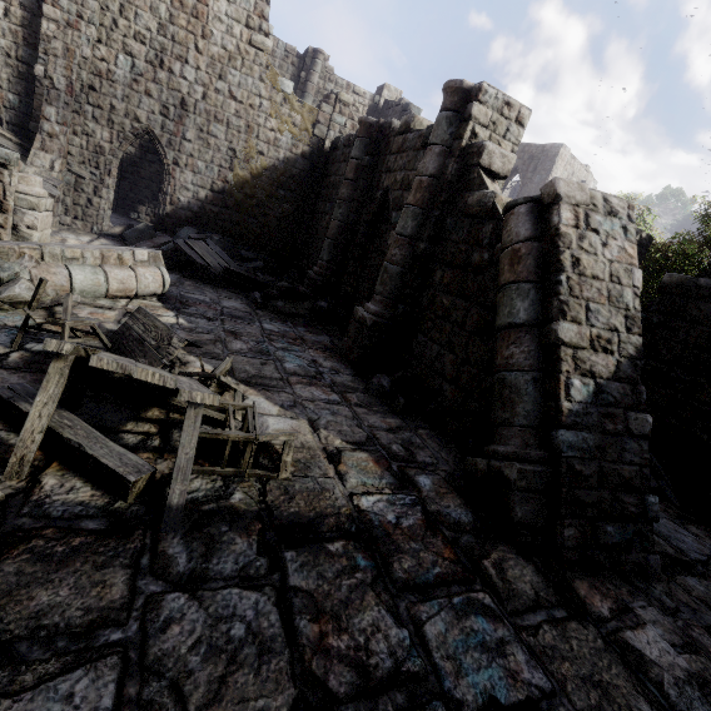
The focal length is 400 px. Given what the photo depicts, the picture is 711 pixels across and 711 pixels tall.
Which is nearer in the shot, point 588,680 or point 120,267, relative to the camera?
point 588,680

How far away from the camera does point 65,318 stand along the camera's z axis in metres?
4.94

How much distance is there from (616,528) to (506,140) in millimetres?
6985

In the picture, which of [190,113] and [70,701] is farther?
[190,113]

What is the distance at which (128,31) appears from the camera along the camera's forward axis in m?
12.8

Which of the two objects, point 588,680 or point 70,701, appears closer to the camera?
point 70,701

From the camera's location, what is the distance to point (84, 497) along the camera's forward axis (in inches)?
128

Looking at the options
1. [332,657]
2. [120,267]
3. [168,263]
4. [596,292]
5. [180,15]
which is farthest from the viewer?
[180,15]

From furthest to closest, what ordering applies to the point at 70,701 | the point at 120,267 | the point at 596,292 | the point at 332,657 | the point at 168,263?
the point at 168,263 > the point at 120,267 > the point at 596,292 > the point at 332,657 > the point at 70,701

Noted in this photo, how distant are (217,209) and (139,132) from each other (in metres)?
3.51

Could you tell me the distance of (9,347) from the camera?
16.8ft

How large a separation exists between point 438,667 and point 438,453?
3385mm

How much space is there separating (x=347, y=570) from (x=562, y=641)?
1.89 meters

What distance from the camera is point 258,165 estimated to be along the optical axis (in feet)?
51.3

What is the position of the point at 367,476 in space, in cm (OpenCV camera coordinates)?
(14, 146, 488)

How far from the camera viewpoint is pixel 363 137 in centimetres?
1171

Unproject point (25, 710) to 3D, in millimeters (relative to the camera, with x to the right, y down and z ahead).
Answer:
(-1610, 1730, 1969)

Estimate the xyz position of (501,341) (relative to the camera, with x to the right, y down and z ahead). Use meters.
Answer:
(1.99, -0.20, 5.50)

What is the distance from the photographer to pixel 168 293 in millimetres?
9874

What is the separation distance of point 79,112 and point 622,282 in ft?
53.5

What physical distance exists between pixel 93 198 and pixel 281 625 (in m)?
16.3

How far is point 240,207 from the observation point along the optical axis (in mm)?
15952

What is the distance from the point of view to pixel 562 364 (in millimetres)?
4879
